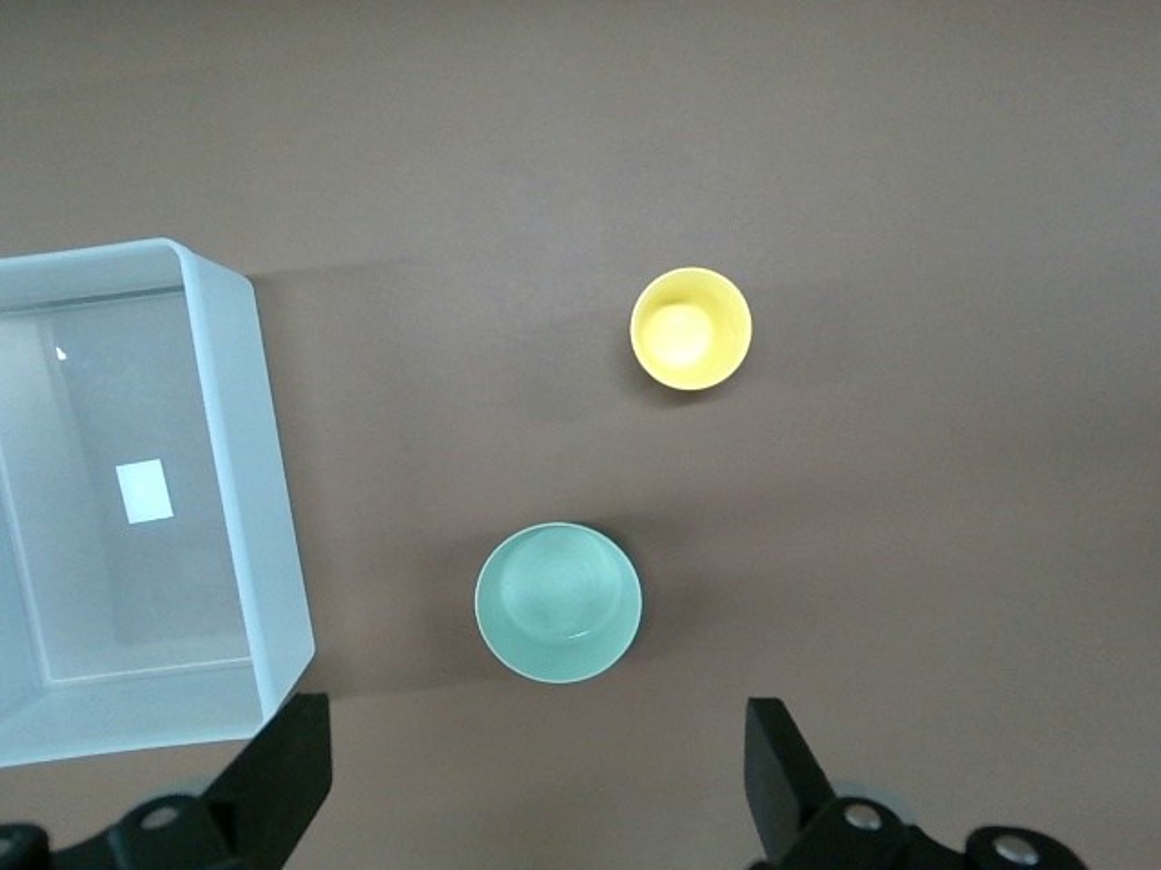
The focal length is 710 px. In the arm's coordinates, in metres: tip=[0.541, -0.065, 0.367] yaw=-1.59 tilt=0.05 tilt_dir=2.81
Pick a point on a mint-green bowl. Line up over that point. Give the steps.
Mint-green bowl: at (557, 589)
Going straight down, the gripper lands at: (581, 455)
Gap right in the picture ~ -0.021 m
Gap up in the picture ~ -0.106 m
Picture right, in the arm's axes = (cos(yaw), sin(yaw)) = (cos(-1.59), sin(-1.59)) = (-0.019, -1.000)
Picture up, in the arm's axes = (-sin(yaw), cos(yaw)) = (1.000, -0.019)
Move = gap right * picture right + gap up * picture up = -0.021 * (-0.019, -1.000) + (-0.106) * (1.000, -0.019) = (-0.106, 0.023) m
Target = tip + move = (0.541, -0.065) + (-0.106, 0.023) = (0.435, -0.042) m
Length of the move = sqrt((-0.106)**2 + 0.023**2) = 0.108 m
Lined up to begin with (within 0.02 m)? 0.108 >= 0.02, so no
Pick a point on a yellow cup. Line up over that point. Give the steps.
Yellow cup: at (692, 325)
Going straight down, the gripper lands at: (581, 455)
Gap right in the picture ~ 0.083 m
Gap up in the picture ~ 0.097 m
Picture right, in the arm's axes = (cos(yaw), sin(yaw)) = (cos(-1.59), sin(-1.59)) = (-0.019, -1.000)
Picture up, in the arm's axes = (-sin(yaw), cos(yaw)) = (1.000, -0.019)
Move = gap right * picture right + gap up * picture up = 0.083 * (-0.019, -1.000) + 0.097 * (1.000, -0.019) = (0.095, -0.085) m
Target = tip + move = (0.541, -0.065) + (0.095, -0.085) = (0.636, -0.150) m
Length of the move = sqrt(0.095**2 + (-0.085)**2) = 0.127 m
Lined up to begin with (within 0.02 m)? 0.127 >= 0.02, so no
